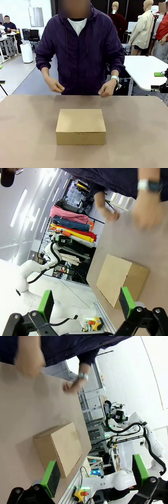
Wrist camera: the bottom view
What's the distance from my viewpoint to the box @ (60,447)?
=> 0.51 m
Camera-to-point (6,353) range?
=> 0.48 m
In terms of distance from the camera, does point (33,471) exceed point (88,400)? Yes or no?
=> no
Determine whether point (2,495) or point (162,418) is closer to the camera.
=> point (2,495)
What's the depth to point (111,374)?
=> 4.06 m
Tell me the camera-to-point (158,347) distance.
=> 3.48 m
